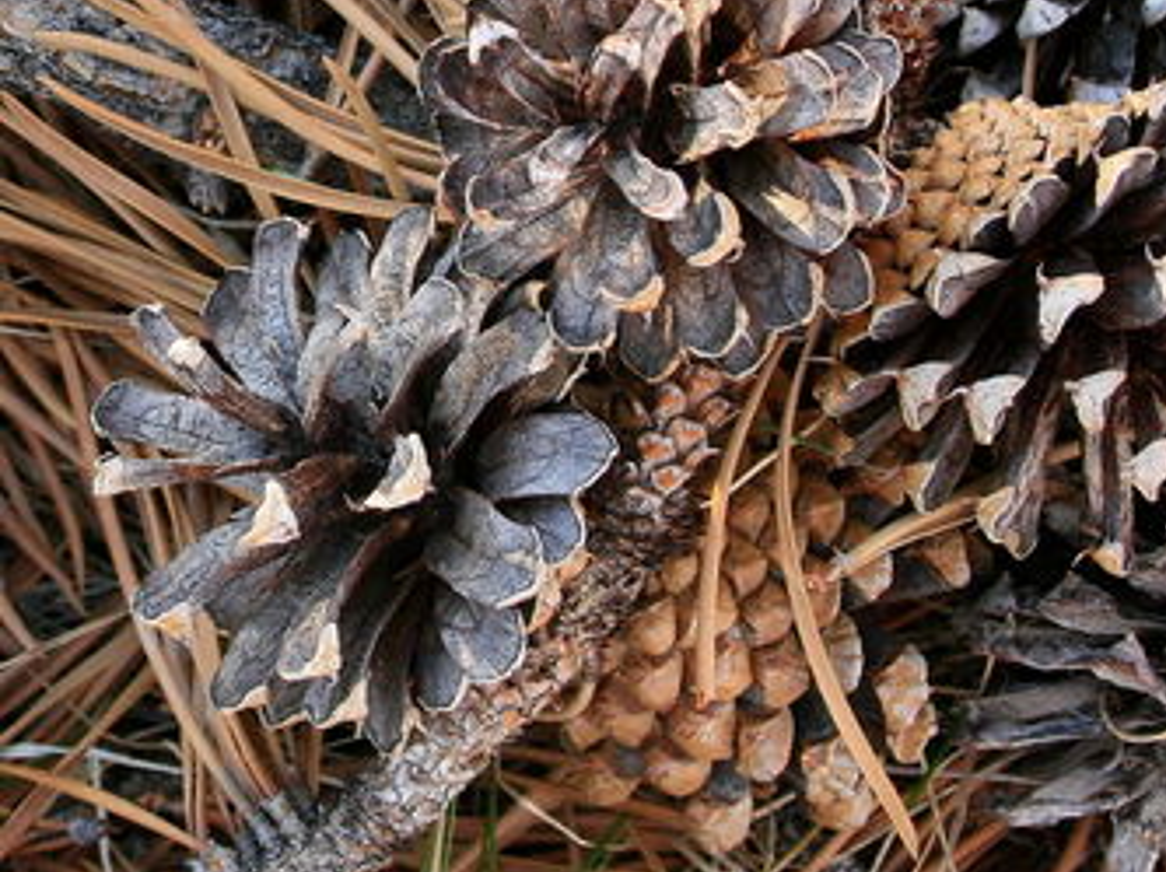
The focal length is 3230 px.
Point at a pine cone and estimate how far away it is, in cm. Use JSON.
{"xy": [362, 481], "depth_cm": 31.7}
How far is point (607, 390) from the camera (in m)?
0.34
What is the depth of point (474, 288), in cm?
32.0
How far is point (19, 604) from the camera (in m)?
0.37
